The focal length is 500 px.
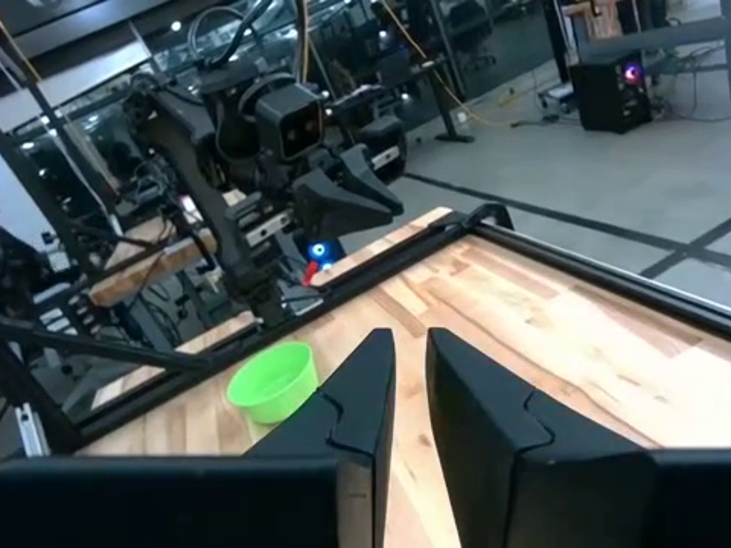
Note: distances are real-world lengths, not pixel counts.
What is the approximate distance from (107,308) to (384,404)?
1.785 m

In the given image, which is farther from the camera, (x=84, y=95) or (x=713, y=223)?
(x=84, y=95)

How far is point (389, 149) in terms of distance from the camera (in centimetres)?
45.1

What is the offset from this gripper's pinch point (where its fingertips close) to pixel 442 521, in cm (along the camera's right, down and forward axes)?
(5.1, 18.5, 29.7)

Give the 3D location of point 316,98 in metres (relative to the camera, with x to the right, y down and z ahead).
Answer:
(-0.040, -0.141, 0.397)

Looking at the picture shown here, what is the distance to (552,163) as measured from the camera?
333.5cm

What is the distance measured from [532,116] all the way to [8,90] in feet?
14.091

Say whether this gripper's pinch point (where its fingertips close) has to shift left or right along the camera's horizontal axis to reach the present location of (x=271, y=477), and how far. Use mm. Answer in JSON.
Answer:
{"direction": "left", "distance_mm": 18}

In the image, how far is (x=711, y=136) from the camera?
9.027 feet

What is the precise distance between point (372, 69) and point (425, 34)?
643mm

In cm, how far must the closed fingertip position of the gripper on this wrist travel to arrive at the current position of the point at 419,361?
50.9

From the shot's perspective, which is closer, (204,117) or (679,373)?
(679,373)

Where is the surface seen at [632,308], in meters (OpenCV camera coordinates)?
(0.290, 0.037, 0.533)

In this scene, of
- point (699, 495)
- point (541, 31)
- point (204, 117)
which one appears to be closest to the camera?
point (699, 495)

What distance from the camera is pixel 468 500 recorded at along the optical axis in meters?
0.080

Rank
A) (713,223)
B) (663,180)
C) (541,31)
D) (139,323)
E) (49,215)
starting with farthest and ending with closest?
(541,31)
(663,180)
(713,223)
(49,215)
(139,323)

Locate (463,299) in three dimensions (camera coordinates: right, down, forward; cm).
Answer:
(13.6, 3.5, 68.9)

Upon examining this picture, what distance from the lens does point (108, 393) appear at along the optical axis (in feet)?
2.817

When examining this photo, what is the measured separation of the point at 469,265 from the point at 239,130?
0.440 m

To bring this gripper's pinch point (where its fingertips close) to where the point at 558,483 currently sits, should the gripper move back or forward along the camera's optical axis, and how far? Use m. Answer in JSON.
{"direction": "back", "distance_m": 0.057}

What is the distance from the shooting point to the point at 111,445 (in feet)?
2.391

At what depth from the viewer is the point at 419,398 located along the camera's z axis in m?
0.548

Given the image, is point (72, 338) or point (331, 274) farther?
point (331, 274)

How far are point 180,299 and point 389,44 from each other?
9.791 feet

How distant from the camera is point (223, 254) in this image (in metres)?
0.731

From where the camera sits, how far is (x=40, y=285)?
69.11 inches

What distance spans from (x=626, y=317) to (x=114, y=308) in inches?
62.87
